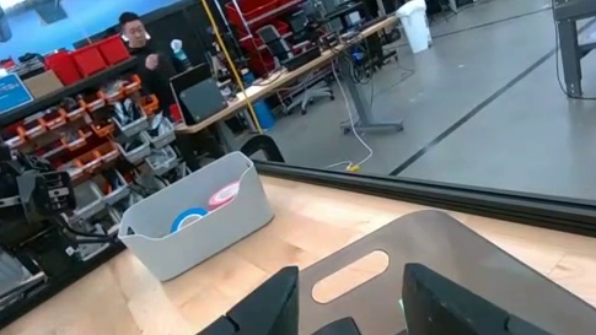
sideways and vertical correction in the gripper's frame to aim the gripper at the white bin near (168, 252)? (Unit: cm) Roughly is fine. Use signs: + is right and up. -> [-19, -17]
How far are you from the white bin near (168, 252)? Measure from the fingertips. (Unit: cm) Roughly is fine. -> 44
